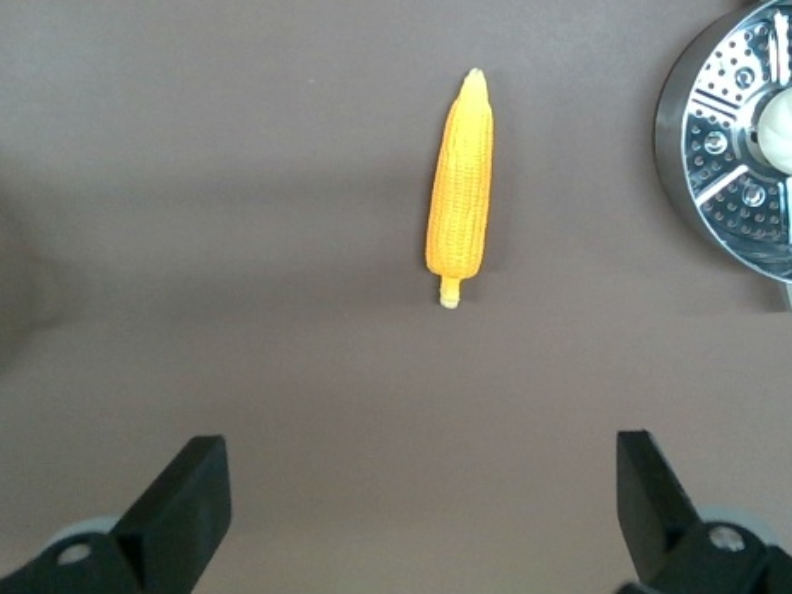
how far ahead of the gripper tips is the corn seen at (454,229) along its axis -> 16.1in.
